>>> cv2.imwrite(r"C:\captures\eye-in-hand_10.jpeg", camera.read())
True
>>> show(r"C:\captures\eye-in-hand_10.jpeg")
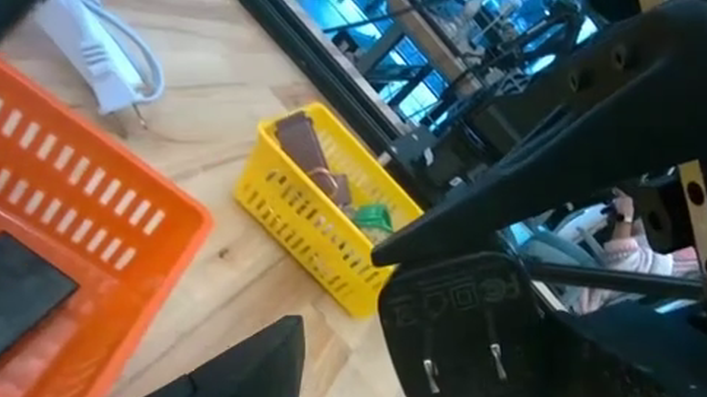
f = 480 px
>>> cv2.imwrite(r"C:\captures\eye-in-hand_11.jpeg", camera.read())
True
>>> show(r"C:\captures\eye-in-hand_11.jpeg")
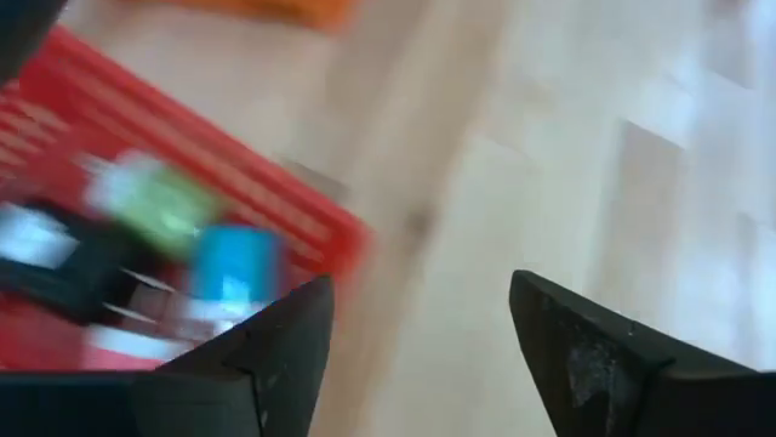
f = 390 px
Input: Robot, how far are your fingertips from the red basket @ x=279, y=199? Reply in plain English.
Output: approx 0.061 m
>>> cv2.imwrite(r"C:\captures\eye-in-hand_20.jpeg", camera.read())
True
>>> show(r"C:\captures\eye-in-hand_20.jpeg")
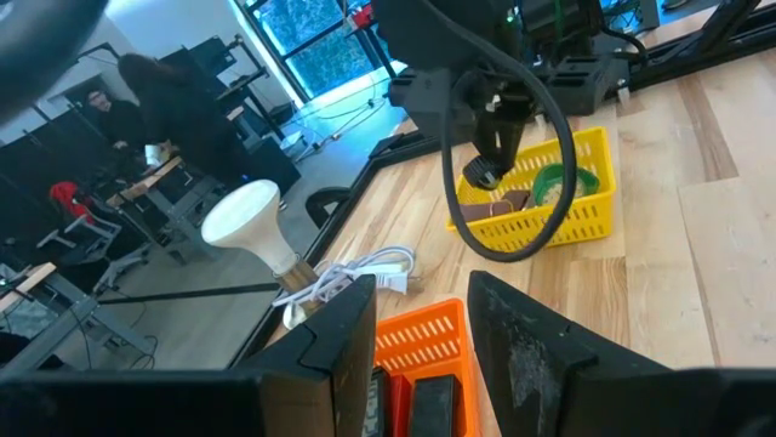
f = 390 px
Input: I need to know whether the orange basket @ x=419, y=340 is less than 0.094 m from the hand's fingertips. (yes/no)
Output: no
